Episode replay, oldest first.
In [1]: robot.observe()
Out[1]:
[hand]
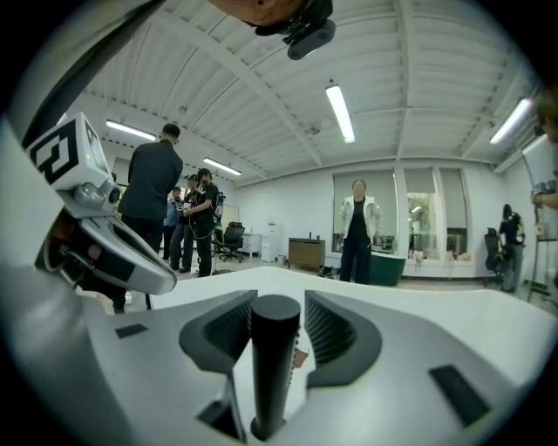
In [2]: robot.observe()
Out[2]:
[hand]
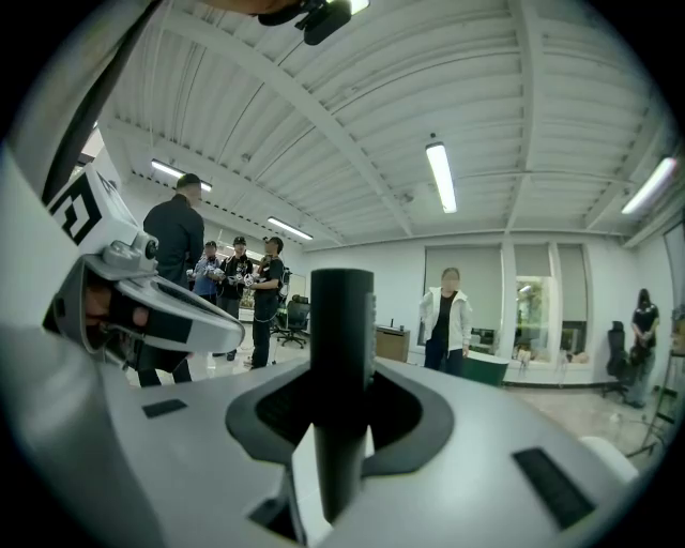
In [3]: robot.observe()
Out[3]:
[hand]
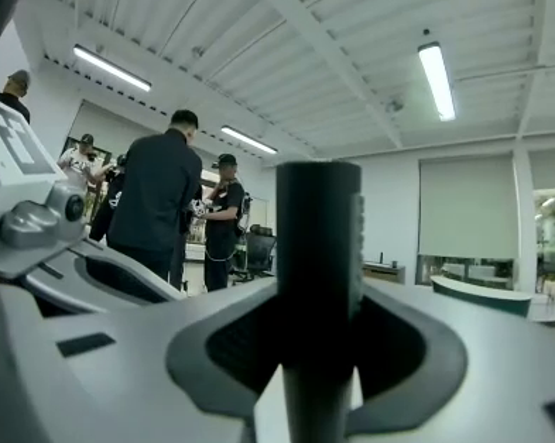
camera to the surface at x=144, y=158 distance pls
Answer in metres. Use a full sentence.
Along the camera's viewing axis, the surface at x=144, y=158 is 1.03 meters out.

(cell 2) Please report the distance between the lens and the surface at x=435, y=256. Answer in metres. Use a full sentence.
The depth of the surface at x=435, y=256 is 3.04 meters.

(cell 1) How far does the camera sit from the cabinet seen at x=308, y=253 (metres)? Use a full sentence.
The cabinet seen at x=308, y=253 is at a depth of 2.78 meters.

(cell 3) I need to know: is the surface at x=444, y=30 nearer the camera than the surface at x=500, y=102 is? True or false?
true

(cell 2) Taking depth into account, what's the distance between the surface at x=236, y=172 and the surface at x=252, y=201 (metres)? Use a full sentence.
The 3D distance between the surface at x=236, y=172 and the surface at x=252, y=201 comes to 0.88 meters.

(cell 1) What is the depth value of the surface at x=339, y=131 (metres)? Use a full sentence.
The surface at x=339, y=131 lies at roughly 2.09 meters from the camera.

